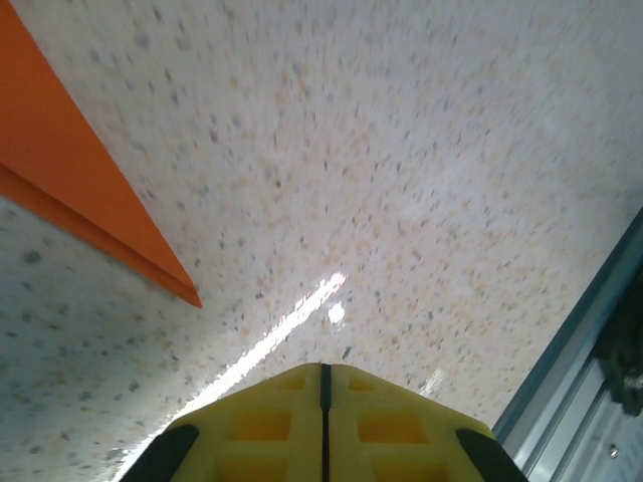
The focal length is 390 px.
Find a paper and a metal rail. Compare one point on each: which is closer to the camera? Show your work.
Paper: at (80, 191), depth: about 10.9 cm
Metal rail: at (583, 351), depth: about 26.0 cm
Comparison: 10.9 < 26.0
Closer: paper
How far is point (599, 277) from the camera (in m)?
0.271
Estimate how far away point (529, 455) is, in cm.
22.4
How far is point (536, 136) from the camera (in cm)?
22.8
